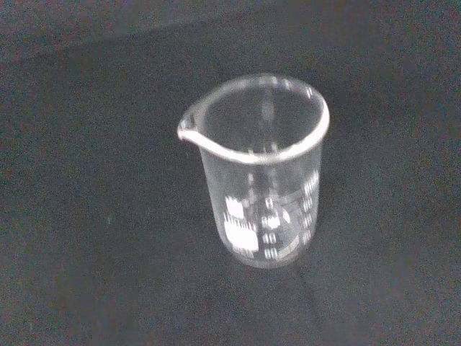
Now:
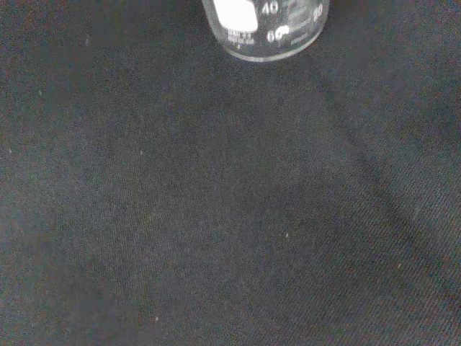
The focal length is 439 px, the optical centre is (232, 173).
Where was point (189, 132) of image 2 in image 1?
[192, 329]
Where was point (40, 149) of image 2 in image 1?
[60, 326]
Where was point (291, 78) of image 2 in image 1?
[282, 289]
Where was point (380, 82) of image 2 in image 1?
[354, 307]
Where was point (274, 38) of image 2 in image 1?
[271, 256]
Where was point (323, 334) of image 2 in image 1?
out of view
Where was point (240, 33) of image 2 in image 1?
[243, 249]
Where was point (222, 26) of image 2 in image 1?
[229, 240]
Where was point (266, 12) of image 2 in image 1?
[266, 240]
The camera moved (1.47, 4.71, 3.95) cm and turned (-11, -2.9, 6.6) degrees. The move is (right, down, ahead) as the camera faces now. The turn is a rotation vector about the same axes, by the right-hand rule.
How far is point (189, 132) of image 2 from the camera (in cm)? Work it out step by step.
Match in image 1: (192, 329)
Lens distortion: small
Corrected for the turn = (192, 329) rotated by (11, 2.9, -6.6) degrees = (228, 241)
Shift in y = 241 - 132 = 109 px
Pixels from centre = 241 - 173 = 68 px
Depth = (focal length * move down - pixels from centre * move ahead) / shift = (439 * 4.71 - 68 * 3.95) / 109 = (2067.69 - 268.6) / 109 = 1799.09 / 109 = 16.5 cm
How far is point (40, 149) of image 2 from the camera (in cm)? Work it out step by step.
Match in image 1: (60, 326)
Lens distortion: small
Corrected for the turn = (60, 326) rotated by (11, 2.9, -6.6) degrees = (106, 251)
Shift in y = 251 - 149 = 102 px
Pixels from centre = 251 - 173 = 78 px
Depth = (focal length * move down - pixels from centre * move ahead) / shift = (439 * 4.71 - 78 * 3.95) / 102 = (2067.69 - 308.1) / 102 = 1759.59 / 102 = 17.3 cm
